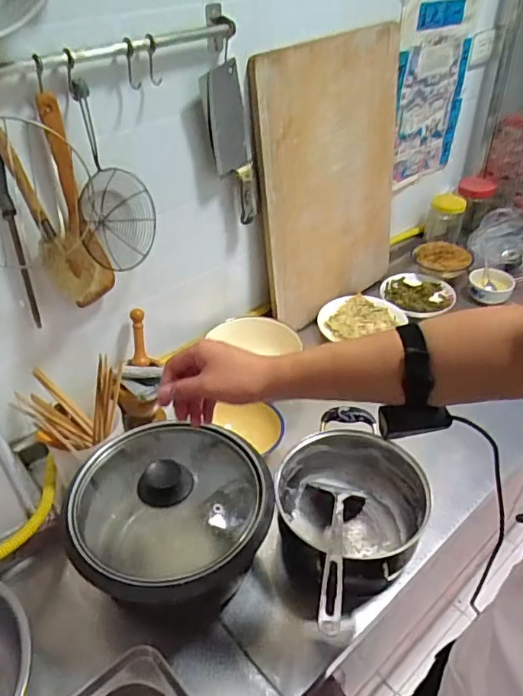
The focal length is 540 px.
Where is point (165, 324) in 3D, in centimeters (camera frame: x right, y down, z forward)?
(-19.5, -4.9, 111.1)

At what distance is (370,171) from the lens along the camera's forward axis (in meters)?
1.178

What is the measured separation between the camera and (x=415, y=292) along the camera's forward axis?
1.298 metres

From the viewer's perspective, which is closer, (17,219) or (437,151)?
(17,219)

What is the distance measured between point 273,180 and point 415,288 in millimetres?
498

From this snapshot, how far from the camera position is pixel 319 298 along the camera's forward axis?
119.8 cm

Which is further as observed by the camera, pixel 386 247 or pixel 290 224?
pixel 386 247

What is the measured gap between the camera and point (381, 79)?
3.543 feet

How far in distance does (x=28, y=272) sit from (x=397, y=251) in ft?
3.135

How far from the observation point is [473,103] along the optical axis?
134.1 cm

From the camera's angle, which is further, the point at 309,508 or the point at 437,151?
the point at 437,151

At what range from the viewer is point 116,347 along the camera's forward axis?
1.009 meters

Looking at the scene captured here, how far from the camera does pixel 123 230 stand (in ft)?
2.837

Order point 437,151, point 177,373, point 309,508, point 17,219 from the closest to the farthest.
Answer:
1. point 177,373
2. point 17,219
3. point 309,508
4. point 437,151

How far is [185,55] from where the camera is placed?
0.781 meters

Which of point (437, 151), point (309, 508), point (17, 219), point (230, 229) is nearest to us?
point (17, 219)

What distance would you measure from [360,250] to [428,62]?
1.380 feet

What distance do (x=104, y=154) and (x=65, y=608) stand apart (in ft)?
2.189

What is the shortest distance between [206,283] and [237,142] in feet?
0.885

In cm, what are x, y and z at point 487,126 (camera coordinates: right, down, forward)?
(59.5, -58.5, 143.4)

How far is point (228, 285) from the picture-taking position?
1081mm

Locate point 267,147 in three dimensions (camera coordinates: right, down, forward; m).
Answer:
(0.011, -0.354, 0.960)

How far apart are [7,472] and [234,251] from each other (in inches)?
21.34
